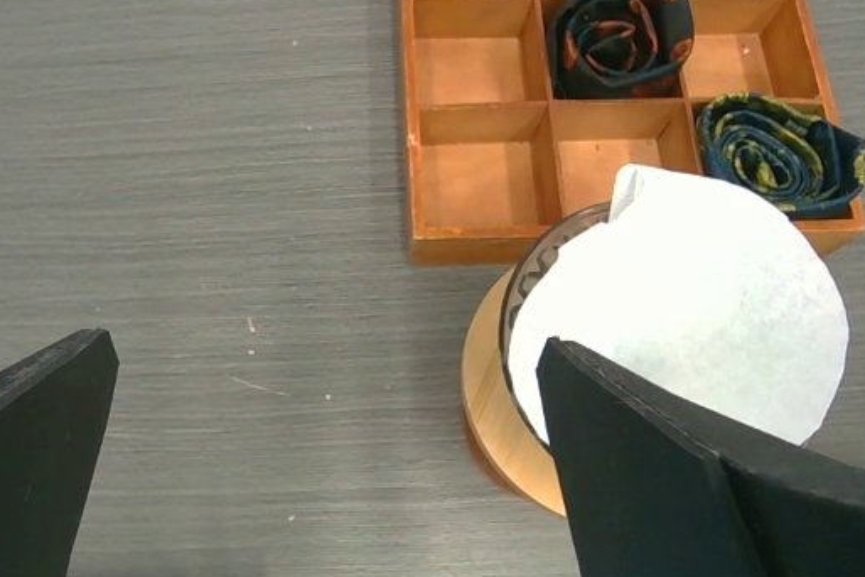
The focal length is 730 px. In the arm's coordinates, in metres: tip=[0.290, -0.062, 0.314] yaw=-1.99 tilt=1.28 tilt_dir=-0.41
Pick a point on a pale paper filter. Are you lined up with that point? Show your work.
Pale paper filter: at (688, 287)
Spot straight below the gripper: (348, 499)
Gap right in the image ≈ 0.114 m
Gap up in the image ≈ 0.043 m
Image right, in the arm's axes = (cos(yaw), sin(yaw)) = (cos(-1.99), sin(-1.99)) = (-0.407, -0.913)
Image up, in the arm's axes = (-sin(yaw), cos(yaw)) = (0.913, -0.407)
Move = gap right × image right + gap up × image up = 0.114 × (-0.407, -0.913) + 0.043 × (0.913, -0.407) = (-0.007, -0.122) m
New position = tip + move = (0.290, -0.062) + (-0.007, -0.122) = (0.283, -0.184) m
Length of the move = √((-0.007)² + (-0.122)²) = 0.122 m
Lined up (within 0.02 m)? 0.122 ≥ 0.02, so no
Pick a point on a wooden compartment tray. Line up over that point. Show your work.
Wooden compartment tray: at (520, 152)
Spot straight below the gripper: (348, 499)
Gap right in the image ≈ 0.118 m
Gap up in the image ≈ 0.220 m
Image right, in the arm's axes = (cos(yaw), sin(yaw)) = (cos(-1.99), sin(-1.99)) = (-0.407, -0.913)
Image up, in the arm's axes = (-sin(yaw), cos(yaw)) = (0.913, -0.407)
Move = gap right × image right + gap up × image up = 0.118 × (-0.407, -0.913) + 0.220 × (0.913, -0.407) = (0.153, -0.197) m
New position = tip + move = (0.290, -0.062) + (0.153, -0.197) = (0.443, -0.259) m
Length of the move = √(0.153² + (-0.197)²) = 0.249 m
Lined up to begin with (within 0.02 m)? 0.249 ≥ 0.02, so no
